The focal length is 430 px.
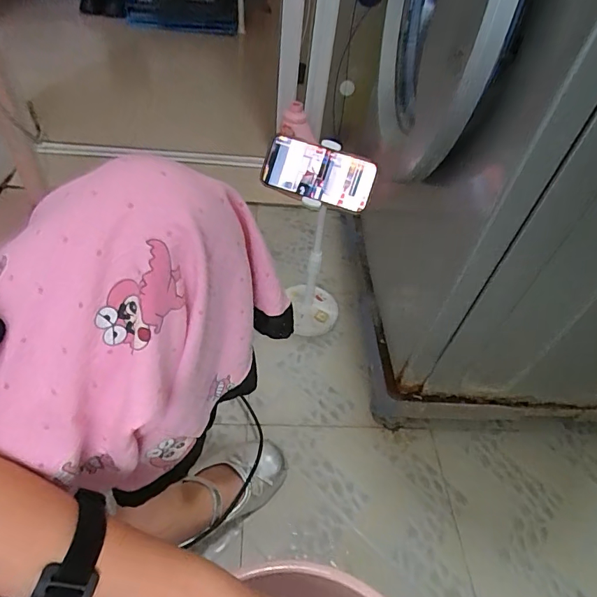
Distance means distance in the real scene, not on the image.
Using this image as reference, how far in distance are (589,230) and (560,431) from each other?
44.7cm

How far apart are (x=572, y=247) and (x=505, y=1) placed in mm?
233

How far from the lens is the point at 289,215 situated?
41.93 inches

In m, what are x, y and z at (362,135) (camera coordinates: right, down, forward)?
(0.174, -0.443, 1.174)

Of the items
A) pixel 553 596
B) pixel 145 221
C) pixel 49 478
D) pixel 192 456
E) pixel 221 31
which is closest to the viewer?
pixel 145 221

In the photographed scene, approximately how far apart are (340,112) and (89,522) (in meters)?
1.080

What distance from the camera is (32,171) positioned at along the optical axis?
0.755 metres

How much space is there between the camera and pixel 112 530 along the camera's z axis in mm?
312

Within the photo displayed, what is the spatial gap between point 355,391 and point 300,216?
0.483 meters

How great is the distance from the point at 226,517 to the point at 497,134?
0.551 metres

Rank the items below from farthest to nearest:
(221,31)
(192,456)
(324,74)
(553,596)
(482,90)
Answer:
(221,31)
(324,74)
(553,596)
(192,456)
(482,90)

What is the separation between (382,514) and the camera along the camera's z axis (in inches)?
23.91

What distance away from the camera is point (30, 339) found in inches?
10.49

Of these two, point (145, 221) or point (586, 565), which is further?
point (586, 565)

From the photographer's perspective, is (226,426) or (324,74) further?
(324,74)

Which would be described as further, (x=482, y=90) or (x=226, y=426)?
(x=226, y=426)

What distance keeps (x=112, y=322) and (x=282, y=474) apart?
410mm

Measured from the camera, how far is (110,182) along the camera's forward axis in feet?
0.890

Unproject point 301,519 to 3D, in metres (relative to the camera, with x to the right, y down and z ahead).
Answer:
(0.004, 0.306, 0.599)

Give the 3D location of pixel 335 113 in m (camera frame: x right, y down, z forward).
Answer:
(0.098, -0.494, 1.156)

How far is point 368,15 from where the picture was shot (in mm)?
881

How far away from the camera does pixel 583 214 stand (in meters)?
0.397

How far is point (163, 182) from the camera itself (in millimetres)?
273
